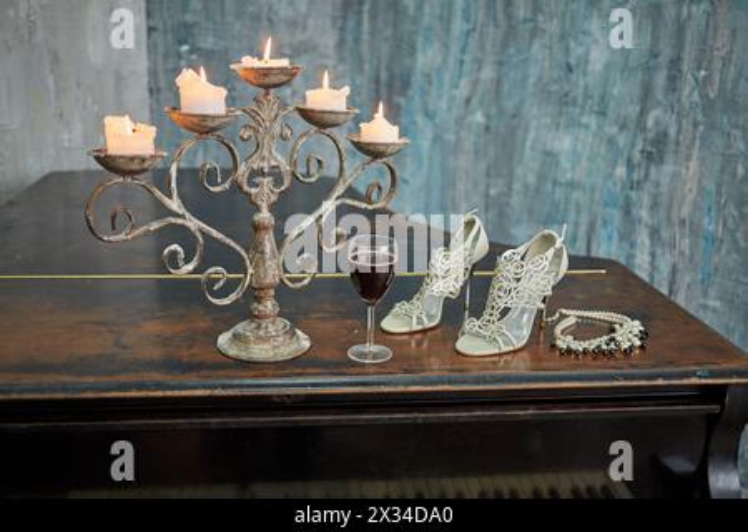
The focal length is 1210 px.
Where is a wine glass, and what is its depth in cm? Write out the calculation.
Pixel: (371, 286)
Edge pixels: (369, 363), (373, 235)
Span in pixels = √((373 - 369)² + (363 - 235)²) = 128 px
Physical span ≈ 16.9 cm
Depth = focal length × physical span / span in pixels = 1210 × 16.9 / 128 = 159.8 cm
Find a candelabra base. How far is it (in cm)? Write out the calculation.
Pixel: (263, 341)
Edge pixels: (218, 341), (310, 341)
Span in pixels = 310 - 218 = 92 px
Physical span ≈ 12.5 cm
Depth = focal length × physical span / span in pixels = 1210 × 12.5 / 92 = 164.4 cm
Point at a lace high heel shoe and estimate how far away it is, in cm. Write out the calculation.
Pixel: (516, 296)
Edge pixels: (476, 354), (564, 226)
Span in pixels = √((564 - 476)² + (354 - 226)²) = 155 px
Physical span ≈ 22.0 cm
Depth = focal length × physical span / span in pixels = 1210 × 22.0 / 155 = 171.7 cm
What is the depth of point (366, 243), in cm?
163.3
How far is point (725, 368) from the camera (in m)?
1.625
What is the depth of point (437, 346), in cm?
170.4
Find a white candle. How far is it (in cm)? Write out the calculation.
Pixel: (128, 137)
Edge pixels: (105, 130), (153, 145)
Span in pixels = √((153 - 105)² + (145 - 130)²) = 50 px
Physical span ≈ 6.3 cm
Depth = focal length × physical span / span in pixels = 1210 × 6.3 / 50 = 152.5 cm
